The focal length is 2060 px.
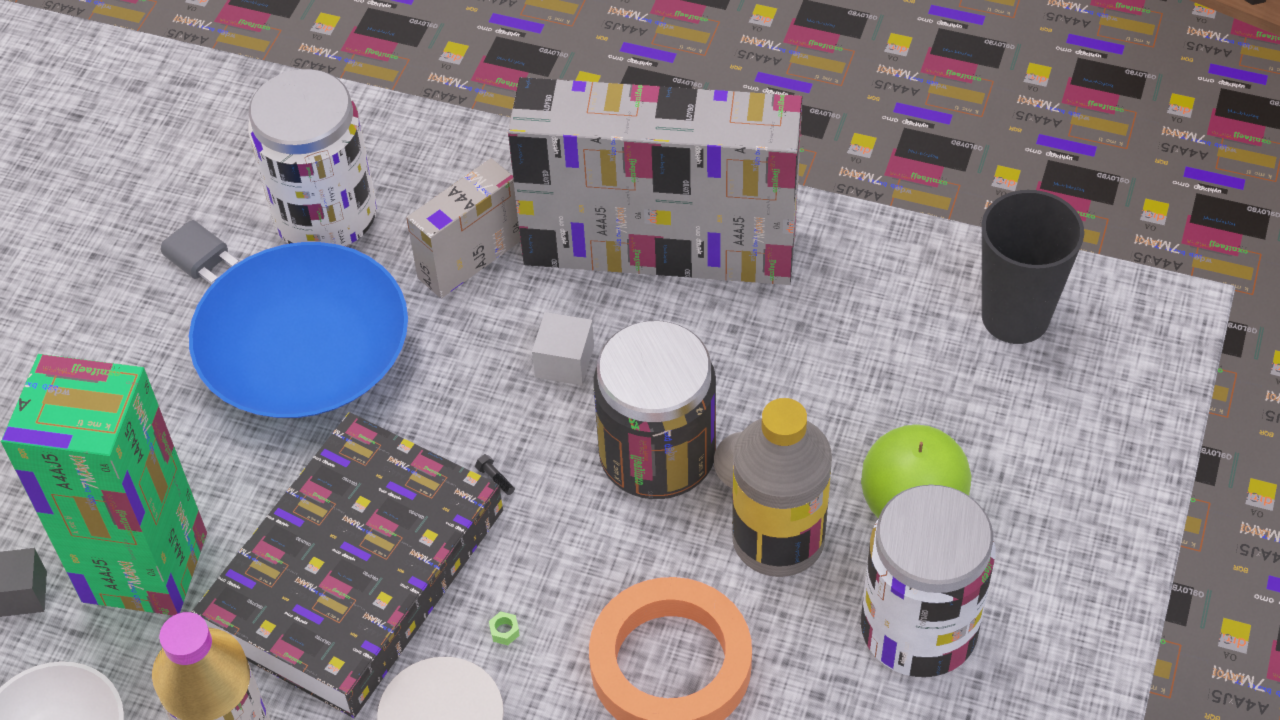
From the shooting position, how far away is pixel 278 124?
156.2 centimetres

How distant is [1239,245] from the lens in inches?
96.36

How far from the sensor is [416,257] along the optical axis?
63.47 inches

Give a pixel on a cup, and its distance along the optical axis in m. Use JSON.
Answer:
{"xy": [1031, 241], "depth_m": 1.569}

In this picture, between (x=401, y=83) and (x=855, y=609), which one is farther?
(x=401, y=83)

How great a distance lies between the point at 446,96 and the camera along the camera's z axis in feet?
8.62

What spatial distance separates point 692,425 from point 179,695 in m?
0.39

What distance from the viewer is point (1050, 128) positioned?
2.56 metres

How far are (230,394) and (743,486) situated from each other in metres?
0.41

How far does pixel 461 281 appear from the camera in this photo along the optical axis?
5.352 ft

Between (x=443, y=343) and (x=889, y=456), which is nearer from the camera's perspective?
(x=889, y=456)

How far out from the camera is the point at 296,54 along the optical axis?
267.8 cm

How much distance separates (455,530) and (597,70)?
4.223 feet

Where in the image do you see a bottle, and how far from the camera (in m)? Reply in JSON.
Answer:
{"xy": [204, 673], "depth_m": 1.293}

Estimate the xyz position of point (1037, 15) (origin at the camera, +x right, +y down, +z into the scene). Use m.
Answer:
(0.517, -0.448, 2.681)

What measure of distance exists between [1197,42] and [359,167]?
141.8 centimetres

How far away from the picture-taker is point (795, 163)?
150.7cm

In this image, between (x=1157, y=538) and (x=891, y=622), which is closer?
(x=891, y=622)

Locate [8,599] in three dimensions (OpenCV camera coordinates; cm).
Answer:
(-44.5, 16.9, 145.1)
